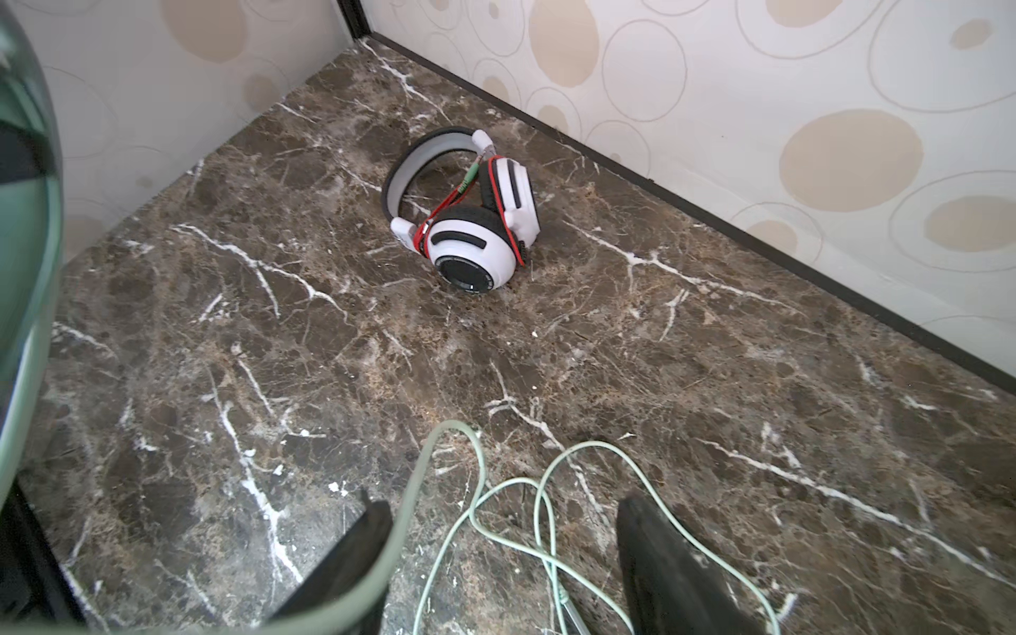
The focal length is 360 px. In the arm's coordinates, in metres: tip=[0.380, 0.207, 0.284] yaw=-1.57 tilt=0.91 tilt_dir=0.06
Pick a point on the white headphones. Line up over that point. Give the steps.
White headphones: at (474, 241)
Going straight down, the gripper lands at: (523, 499)
Gap right in the picture ≈ -0.040 m
Gap up in the picture ≈ 0.212 m
Picture right, in the arm's axes = (cos(yaw), sin(yaw)) = (cos(-1.57), sin(-1.57)) = (0.001, -1.000)
Picture up, in the arm's axes = (-sin(yaw), cos(yaw)) = (1.000, 0.001)
Move = gap right · picture right + gap up · picture up = -0.040 · (0.001, -1.000) + 0.212 · (1.000, 0.001) = (0.212, 0.040) m
New position = tip + move = (0.380, 0.207) + (0.212, 0.040) = (0.592, 0.247) m
Distance to move = √(0.212² + 0.040²) = 0.216 m
Already lined up (within 0.02 m)? 0.216 ≥ 0.02, so no
